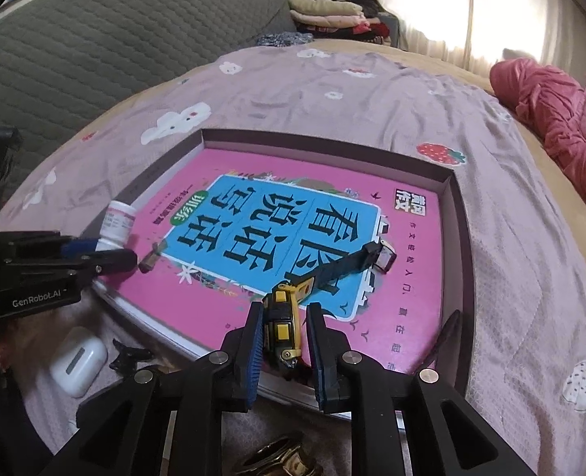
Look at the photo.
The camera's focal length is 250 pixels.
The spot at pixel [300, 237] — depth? Estimated at 194 millimetres.
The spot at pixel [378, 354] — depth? Estimated at 130 millimetres.
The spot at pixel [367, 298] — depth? Estimated at 157 millimetres.
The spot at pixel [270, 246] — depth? Estimated at 189 millimetres.
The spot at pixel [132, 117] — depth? Estimated at 414 millimetres.
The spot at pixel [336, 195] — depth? Estimated at 227 millimetres.
